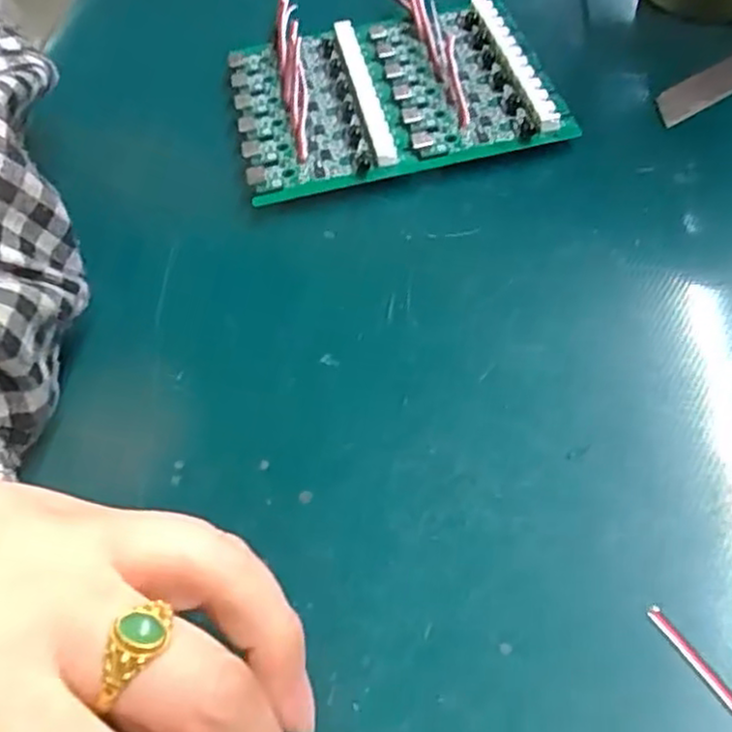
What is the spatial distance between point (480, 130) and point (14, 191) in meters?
0.161

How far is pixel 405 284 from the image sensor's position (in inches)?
9.47

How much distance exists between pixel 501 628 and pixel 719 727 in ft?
0.170

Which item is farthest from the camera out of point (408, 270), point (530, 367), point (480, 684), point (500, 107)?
point (500, 107)

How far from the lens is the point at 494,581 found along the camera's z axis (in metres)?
0.178

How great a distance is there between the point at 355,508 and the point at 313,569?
2.0cm

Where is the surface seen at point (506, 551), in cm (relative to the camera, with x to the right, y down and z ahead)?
(3.7, 4.9, 18.2)

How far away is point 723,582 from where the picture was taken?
16.7 centimetres

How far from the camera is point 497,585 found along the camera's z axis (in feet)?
0.582

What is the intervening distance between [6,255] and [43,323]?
2.0 cm

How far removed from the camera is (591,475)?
0.623ft

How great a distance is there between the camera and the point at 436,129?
0.893 ft

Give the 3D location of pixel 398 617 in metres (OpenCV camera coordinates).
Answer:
(0.008, 0.063, 0.176)

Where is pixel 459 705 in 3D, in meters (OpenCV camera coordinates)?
(0.022, 0.079, 0.162)

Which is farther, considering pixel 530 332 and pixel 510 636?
pixel 530 332

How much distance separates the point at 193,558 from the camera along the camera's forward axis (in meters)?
0.143

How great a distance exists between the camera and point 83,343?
0.834 feet

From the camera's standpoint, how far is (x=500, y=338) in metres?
0.221

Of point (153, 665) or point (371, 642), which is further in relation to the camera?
point (371, 642)

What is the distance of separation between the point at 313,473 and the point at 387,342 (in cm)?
5.1

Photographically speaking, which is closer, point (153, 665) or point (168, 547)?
point (153, 665)

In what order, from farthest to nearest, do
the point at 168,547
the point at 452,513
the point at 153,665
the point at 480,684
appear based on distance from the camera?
the point at 452,513, the point at 480,684, the point at 168,547, the point at 153,665
